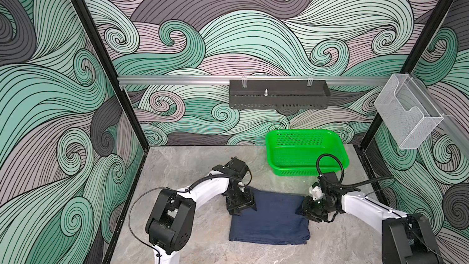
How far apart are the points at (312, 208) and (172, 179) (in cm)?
66.1
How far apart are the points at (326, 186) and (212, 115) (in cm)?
66.8
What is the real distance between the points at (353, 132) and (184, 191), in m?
1.031
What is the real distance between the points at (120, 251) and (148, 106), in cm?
65.6
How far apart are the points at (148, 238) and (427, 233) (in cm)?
88.8
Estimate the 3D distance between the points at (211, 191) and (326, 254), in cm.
54.0
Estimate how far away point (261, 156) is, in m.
1.200
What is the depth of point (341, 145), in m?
1.127
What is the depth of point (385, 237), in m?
0.491
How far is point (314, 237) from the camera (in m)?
0.919
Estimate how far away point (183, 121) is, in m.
1.173
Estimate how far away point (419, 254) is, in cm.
47.0
